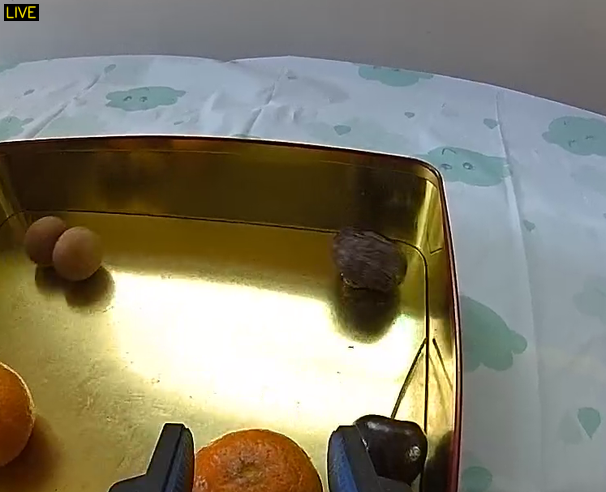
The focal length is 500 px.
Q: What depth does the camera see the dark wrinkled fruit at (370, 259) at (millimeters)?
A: 207
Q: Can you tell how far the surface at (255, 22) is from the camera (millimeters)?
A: 523
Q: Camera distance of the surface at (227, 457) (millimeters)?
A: 129
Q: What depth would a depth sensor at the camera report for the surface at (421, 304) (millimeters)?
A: 215
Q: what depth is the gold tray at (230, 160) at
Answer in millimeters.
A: 227
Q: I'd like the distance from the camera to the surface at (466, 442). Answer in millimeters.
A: 166
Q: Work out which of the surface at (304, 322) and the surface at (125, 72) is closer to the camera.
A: surface at (304, 322)
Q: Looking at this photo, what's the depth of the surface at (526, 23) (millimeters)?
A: 446
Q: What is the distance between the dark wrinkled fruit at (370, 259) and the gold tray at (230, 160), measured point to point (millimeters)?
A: 79
